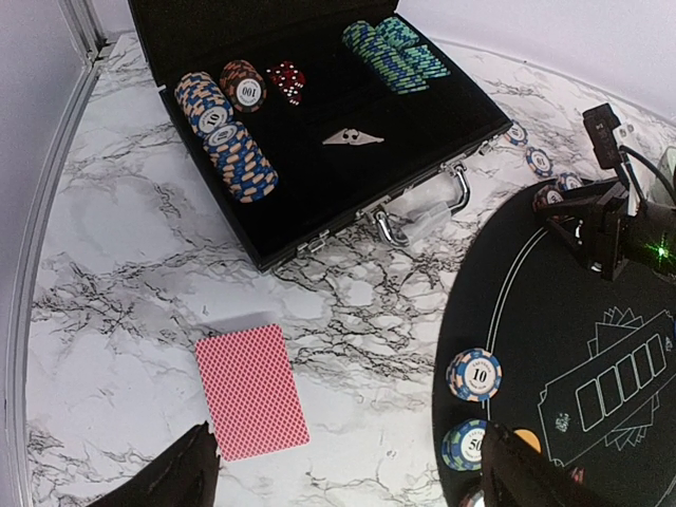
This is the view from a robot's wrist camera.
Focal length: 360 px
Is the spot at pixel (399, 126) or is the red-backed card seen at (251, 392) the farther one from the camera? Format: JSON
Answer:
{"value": "spot at pixel (399, 126)"}
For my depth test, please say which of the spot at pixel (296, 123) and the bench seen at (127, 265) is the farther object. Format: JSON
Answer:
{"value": "spot at pixel (296, 123)"}
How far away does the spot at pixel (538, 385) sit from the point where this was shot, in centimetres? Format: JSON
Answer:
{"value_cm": 27.7}
